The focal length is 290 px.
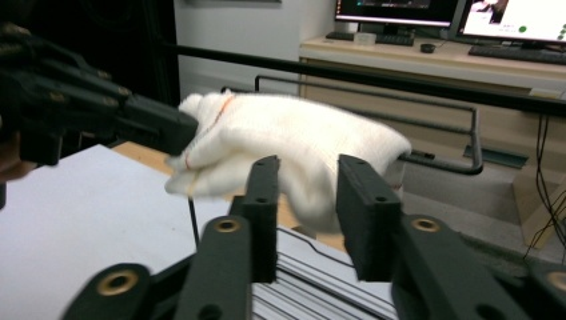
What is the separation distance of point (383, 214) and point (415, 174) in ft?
6.106

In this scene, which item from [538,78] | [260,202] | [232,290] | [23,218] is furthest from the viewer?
[538,78]

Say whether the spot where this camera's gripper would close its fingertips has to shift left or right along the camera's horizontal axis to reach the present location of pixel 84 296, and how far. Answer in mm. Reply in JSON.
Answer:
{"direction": "left", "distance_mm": 44}

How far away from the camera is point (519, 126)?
3.628 feet

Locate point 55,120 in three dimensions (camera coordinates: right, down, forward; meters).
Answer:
(-0.108, -0.019, 0.137)

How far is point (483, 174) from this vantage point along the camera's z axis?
176.2 centimetres

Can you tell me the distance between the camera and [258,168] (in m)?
0.097

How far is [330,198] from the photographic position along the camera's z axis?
12.8 centimetres

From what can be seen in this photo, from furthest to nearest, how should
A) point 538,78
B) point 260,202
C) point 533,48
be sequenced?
point 533,48, point 538,78, point 260,202

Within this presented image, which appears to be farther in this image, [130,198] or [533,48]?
[533,48]

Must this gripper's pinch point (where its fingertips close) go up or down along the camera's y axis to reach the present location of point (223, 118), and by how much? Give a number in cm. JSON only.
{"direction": "up", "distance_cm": 3.0}

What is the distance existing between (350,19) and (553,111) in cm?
113.4

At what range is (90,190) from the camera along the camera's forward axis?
1.811ft

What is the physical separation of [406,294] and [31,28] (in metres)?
1.673

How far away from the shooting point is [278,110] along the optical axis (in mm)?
158

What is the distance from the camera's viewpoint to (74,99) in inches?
5.84

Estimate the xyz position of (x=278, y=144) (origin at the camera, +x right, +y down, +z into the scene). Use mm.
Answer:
(-2, -7, 144)

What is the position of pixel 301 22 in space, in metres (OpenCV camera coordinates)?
(0.086, -0.642, 1.346)

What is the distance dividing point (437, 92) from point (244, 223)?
98.7cm

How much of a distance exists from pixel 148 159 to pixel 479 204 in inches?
63.20

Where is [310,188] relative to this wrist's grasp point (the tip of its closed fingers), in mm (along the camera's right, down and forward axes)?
(4, 7, 23)

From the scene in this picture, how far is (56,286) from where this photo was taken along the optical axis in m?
0.372

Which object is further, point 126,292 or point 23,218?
point 23,218

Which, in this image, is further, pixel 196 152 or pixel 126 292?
pixel 196 152

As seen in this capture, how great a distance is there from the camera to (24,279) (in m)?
0.380

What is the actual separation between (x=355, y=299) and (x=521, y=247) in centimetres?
132.7

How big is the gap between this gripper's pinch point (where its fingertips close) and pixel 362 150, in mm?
37
